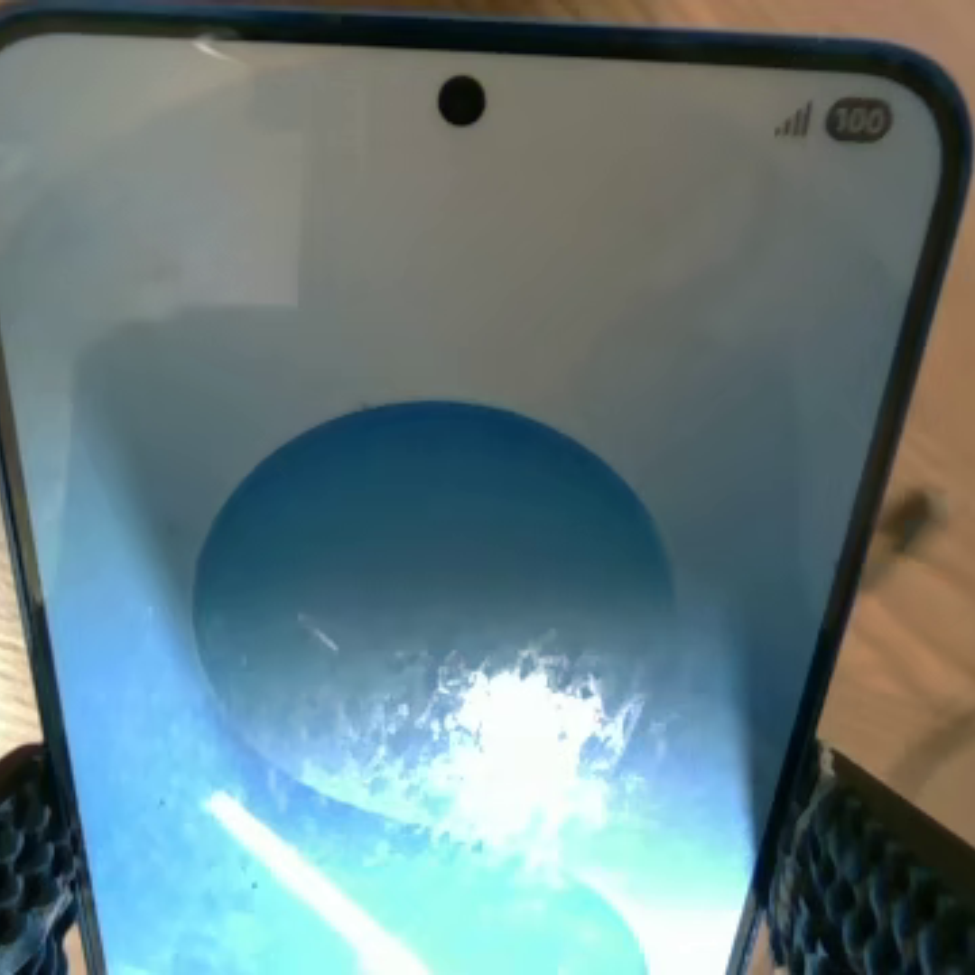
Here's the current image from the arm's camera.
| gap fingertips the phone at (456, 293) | 2 inches |
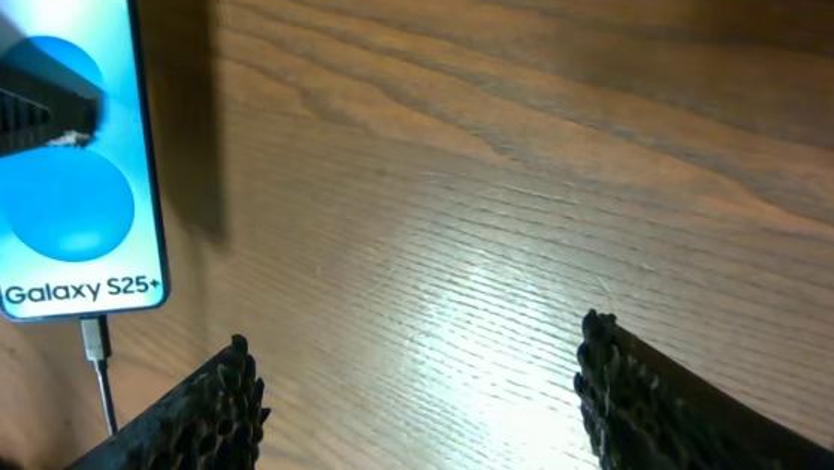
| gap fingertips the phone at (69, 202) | 8 inches |
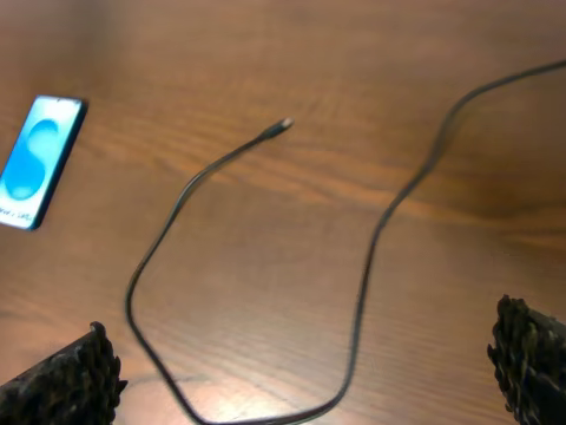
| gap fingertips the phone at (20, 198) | 18 inches |
